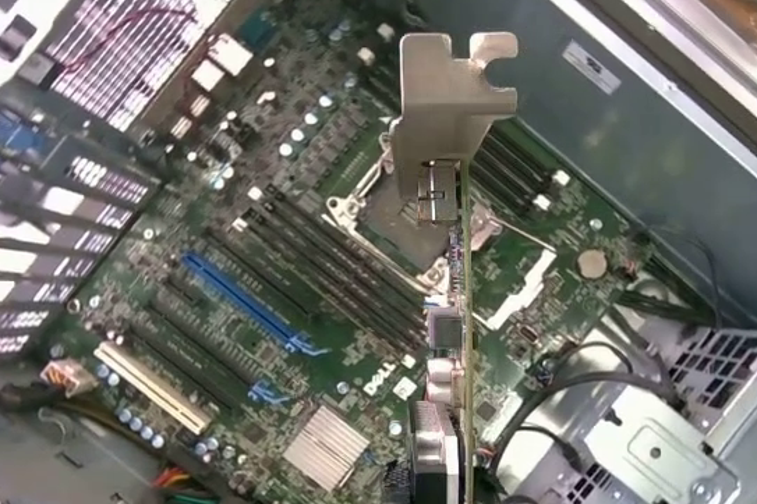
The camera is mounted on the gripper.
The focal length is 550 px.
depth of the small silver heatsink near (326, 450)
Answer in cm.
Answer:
It's roughly 36.4 cm from the lens.
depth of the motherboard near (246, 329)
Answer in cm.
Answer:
It's roughly 36.8 cm from the lens.
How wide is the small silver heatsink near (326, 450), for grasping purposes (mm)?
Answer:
Looks like 43 mm.
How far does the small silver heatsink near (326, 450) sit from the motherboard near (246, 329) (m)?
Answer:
It comes to 0.097 m.
